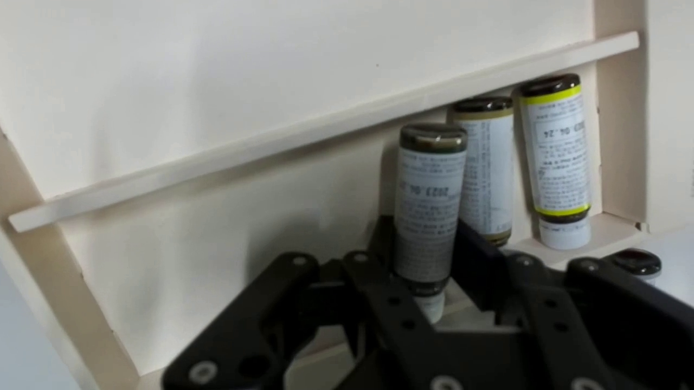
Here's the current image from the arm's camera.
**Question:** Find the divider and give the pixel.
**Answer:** (325,131)

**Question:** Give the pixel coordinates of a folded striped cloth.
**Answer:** Not in view.

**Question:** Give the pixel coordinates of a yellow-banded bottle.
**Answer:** (558,151)

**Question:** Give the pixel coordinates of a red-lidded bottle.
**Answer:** Not visible.

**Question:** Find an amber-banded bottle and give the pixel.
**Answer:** (488,174)

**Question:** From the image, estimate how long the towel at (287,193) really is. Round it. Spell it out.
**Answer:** Not in this picture.

